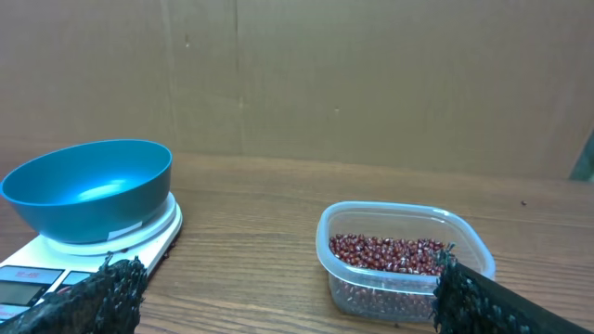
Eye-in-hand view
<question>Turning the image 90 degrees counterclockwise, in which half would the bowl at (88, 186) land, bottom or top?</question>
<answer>bottom</answer>
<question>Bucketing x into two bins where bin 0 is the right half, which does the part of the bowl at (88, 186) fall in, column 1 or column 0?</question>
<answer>column 1</answer>
